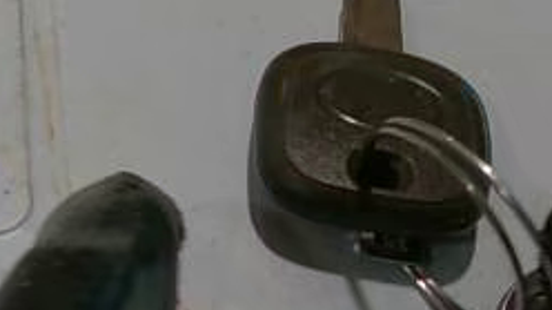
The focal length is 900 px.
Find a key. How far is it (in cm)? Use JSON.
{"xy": [334, 204], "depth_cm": 11.3}
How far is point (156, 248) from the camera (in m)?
0.10
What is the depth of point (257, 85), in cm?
13.5
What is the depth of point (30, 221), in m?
0.11
